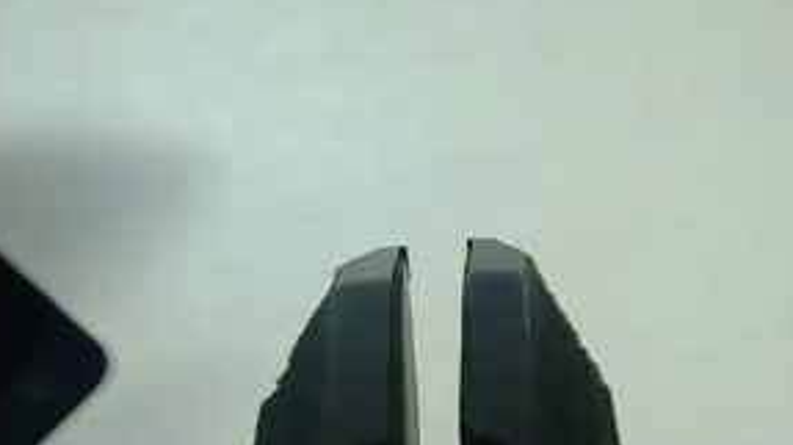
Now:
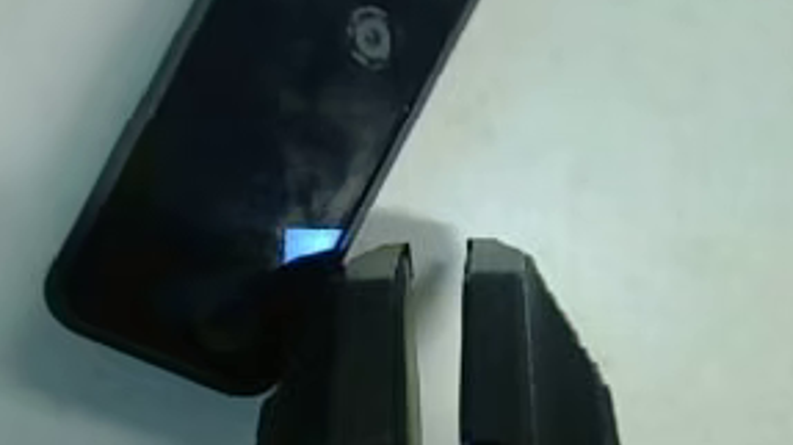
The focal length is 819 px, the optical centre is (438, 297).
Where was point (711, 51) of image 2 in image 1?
out of view
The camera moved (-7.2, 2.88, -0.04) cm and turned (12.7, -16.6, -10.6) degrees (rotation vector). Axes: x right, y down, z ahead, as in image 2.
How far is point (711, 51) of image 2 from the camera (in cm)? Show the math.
Same point in image 1: out of view, so can't triangulate
Depth ≈ 13.0 cm
